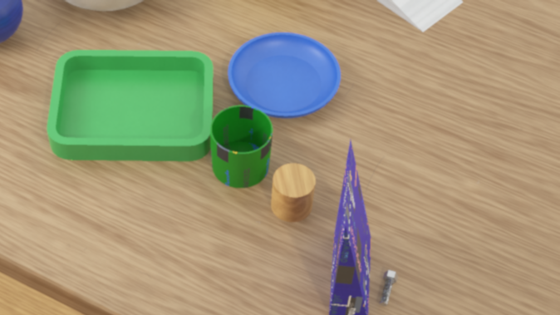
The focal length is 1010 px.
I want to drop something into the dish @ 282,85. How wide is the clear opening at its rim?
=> About 92 mm.
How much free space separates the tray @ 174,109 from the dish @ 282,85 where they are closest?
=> About 13 mm.
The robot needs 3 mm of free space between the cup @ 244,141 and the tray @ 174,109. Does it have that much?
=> Yes.
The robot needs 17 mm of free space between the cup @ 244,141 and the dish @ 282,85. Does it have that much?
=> Yes.
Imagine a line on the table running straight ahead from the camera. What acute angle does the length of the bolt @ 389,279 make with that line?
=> About 12 degrees.
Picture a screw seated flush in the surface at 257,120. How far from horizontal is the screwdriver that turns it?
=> About 1 degree.
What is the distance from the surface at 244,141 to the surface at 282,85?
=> About 73 mm.
